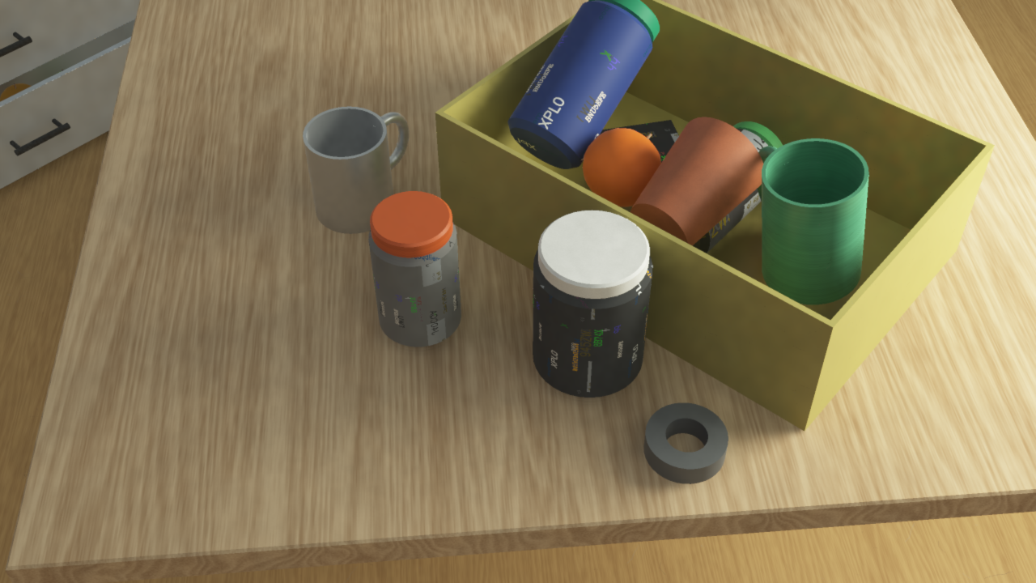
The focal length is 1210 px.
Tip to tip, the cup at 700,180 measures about 4.0 inches.
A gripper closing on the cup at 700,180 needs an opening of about 2.7 inches.
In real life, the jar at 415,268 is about 5.0 inches long.
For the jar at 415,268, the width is 2.6 inches.
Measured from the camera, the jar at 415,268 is 36.3 inches away.
